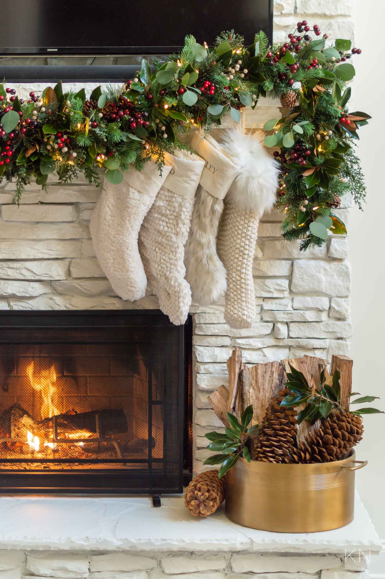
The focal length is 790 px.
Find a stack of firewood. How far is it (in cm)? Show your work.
Position in the image: (271, 396)
Edges: (219, 417), (351, 376)
Size in the image = sqrt((351 - 219)**2 + (417 - 376)**2) = 138 px
Real size ~ 37.0 cm
Depth = focal length * real size / size in the image = 790 * 37.0 / 138 = 211.8 cm
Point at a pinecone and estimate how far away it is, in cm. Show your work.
Position in the image: (277, 432)
Edges: (270, 461), (286, 388)
Size in the image = sqrt((286 - 270)**2 + (461 - 388)**2) = 75 px
Real size ~ 19.2 cm
Depth = focal length * real size / size in the image = 790 * 19.2 / 75 = 202.2 cm
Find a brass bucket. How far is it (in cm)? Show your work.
Position in the image: (292, 495)
Edges: (226, 497), (353, 492)
Size in the image = sqrt((353 - 226)**2 + (497 - 492)**2) = 127 px
Real size ~ 32.0 cm
Depth = focal length * real size / size in the image = 790 * 32.0 / 127 = 199.1 cm
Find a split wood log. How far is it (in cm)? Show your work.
Position in the image: (307, 375)
Edges: (297, 358), (304, 440)
Size in the image = sqrt((304 - 297)**2 + (440 - 358)**2) = 82 px
Real size ~ 22.5 cm
Depth = focal length * real size / size in the image = 790 * 22.5 / 82 = 216.8 cm
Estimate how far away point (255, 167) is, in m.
2.035
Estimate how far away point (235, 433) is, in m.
2.010
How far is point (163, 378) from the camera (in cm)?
223.4
